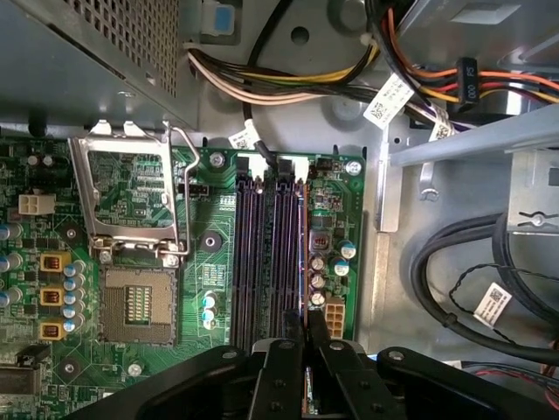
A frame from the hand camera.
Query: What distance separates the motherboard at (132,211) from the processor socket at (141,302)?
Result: About 2.0 inches
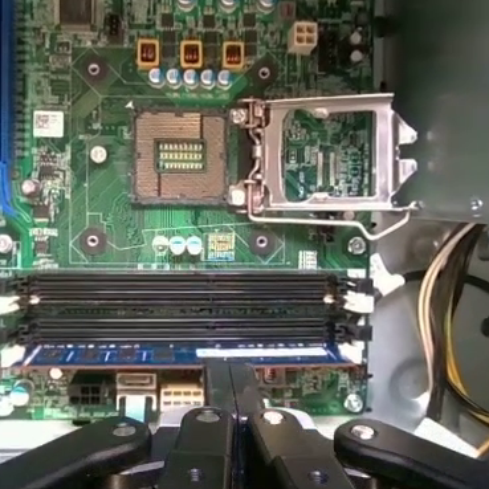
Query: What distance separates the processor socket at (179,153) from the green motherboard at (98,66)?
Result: About 2.0 inches
